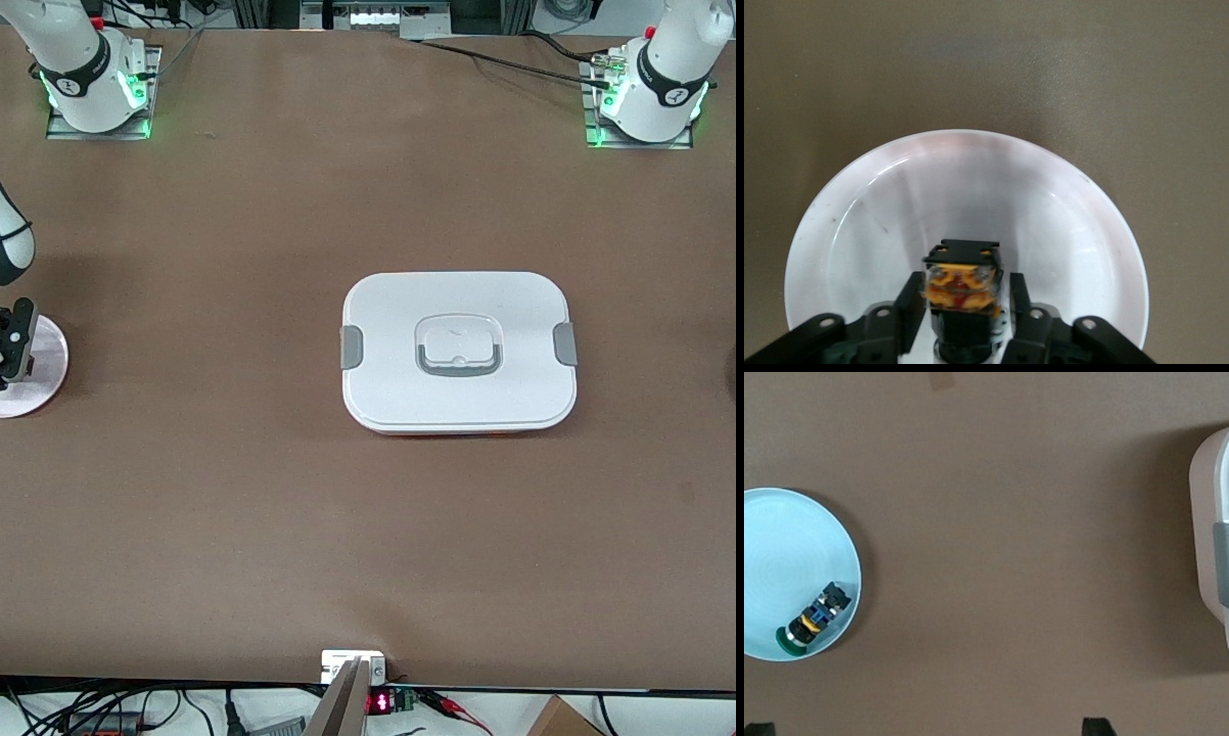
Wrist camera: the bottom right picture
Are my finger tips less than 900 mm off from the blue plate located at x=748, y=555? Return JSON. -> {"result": true}
